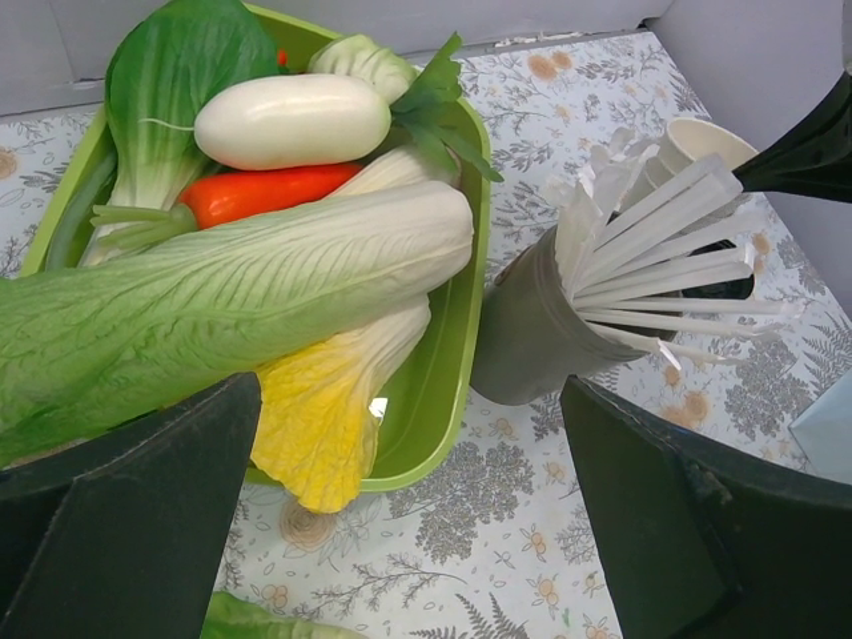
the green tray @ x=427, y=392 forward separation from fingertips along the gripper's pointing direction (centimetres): 13
